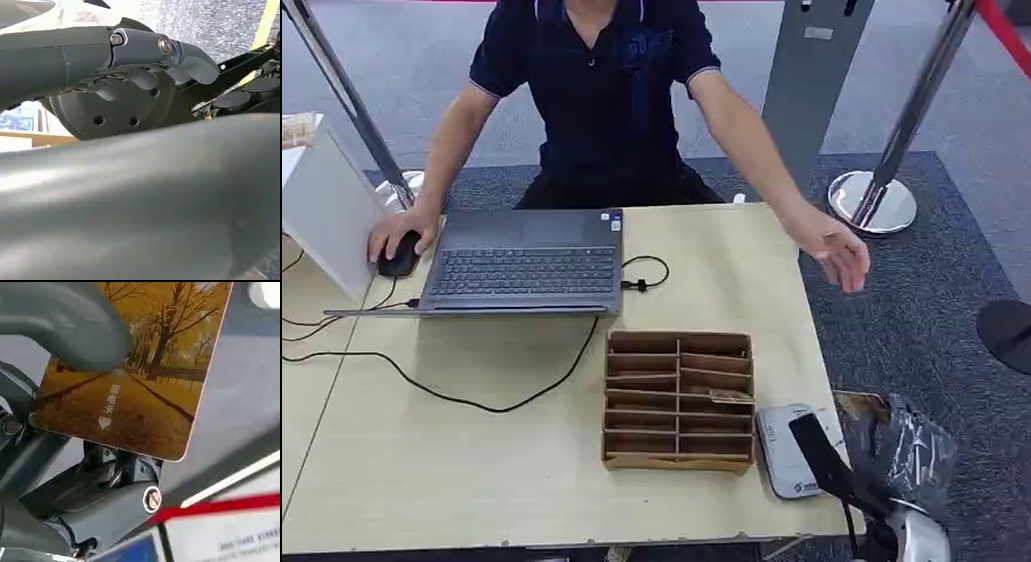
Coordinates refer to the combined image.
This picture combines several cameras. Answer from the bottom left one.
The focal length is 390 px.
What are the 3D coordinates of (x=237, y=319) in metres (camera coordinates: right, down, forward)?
(0.408, -0.430, 1.627)

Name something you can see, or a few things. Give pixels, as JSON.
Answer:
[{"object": "card", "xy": [153, 326]}]

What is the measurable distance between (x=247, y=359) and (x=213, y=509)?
125.0cm

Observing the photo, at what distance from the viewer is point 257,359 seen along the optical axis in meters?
1.961

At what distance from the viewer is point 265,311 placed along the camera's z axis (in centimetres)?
160.7

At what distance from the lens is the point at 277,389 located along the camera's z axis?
2377 millimetres

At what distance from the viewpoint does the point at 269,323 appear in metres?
1.695

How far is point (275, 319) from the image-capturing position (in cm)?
167.6

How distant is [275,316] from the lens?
65.26 inches

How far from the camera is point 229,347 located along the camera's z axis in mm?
1811

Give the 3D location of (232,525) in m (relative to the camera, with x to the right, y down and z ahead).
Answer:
(0.651, 0.738, 2.800)

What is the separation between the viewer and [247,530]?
2718 mm

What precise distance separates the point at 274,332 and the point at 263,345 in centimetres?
10.2
